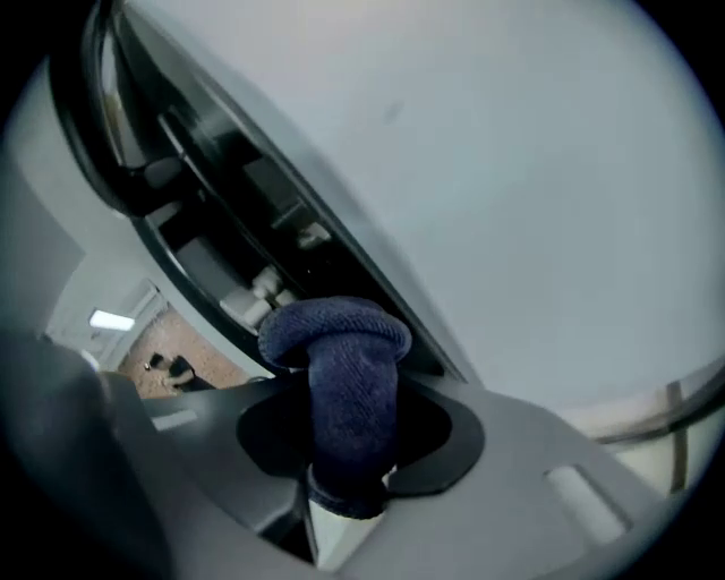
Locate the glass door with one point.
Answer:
(230, 150)

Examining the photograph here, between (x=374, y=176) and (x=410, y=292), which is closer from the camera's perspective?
(x=374, y=176)

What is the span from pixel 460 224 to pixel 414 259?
2.2 centimetres

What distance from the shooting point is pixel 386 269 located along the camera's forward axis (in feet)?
0.235

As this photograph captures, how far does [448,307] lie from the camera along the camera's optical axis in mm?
74

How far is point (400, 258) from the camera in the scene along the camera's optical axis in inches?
2.66

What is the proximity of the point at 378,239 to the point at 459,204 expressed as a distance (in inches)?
1.25

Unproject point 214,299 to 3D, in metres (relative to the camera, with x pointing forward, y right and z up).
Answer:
(0.112, -0.119, -0.012)

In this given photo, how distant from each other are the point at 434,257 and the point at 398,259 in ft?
0.047

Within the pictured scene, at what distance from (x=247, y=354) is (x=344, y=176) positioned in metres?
0.160

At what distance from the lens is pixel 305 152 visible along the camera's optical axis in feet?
0.171

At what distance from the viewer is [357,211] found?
2.41 inches

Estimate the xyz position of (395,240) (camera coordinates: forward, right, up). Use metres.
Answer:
(0.064, 0.013, 0.017)

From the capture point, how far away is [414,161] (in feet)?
0.151

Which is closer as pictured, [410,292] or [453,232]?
[453,232]

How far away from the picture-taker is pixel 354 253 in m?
0.067

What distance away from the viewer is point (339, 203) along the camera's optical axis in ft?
0.199
